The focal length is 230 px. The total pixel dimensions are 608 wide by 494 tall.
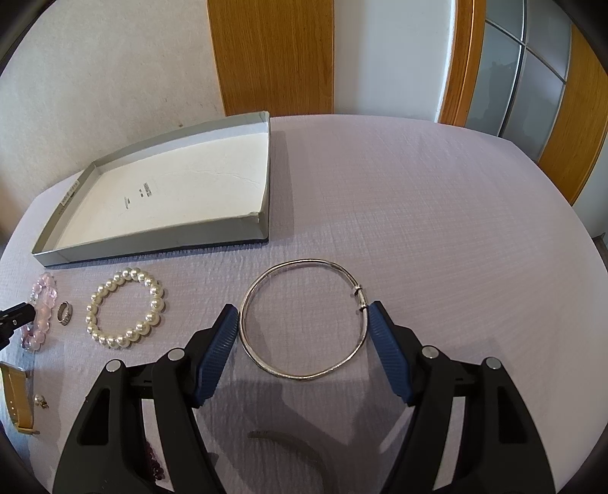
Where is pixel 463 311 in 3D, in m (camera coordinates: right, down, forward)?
(0.103, 0.041, 0.123)

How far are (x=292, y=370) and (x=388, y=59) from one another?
396 mm

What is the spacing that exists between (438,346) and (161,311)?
17.2cm

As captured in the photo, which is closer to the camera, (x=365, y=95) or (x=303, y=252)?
(x=303, y=252)

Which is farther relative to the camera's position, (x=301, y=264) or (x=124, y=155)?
(x=124, y=155)

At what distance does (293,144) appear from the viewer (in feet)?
0.819

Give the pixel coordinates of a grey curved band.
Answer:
(296,443)

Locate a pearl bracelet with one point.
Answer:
(125, 308)

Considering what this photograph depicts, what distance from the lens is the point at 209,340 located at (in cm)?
8.2

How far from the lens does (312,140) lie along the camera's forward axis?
0.836 feet

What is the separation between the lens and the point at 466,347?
0.353ft

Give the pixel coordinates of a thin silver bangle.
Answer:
(304, 317)

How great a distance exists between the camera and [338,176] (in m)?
0.207

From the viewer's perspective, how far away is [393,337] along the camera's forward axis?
0.081 metres

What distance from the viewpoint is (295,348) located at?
0.117m

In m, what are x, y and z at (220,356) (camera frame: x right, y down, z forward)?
(-0.035, 0.045, 0.086)

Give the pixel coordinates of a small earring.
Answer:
[40, 400]

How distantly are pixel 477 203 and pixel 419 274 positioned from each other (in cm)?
12.6

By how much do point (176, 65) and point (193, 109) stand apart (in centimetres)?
8.3

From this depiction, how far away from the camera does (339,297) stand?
5.31 inches

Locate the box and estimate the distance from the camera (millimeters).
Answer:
(160, 243), 147 millimeters

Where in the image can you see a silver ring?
[65,314]

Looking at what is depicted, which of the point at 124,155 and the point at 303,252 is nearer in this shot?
the point at 303,252
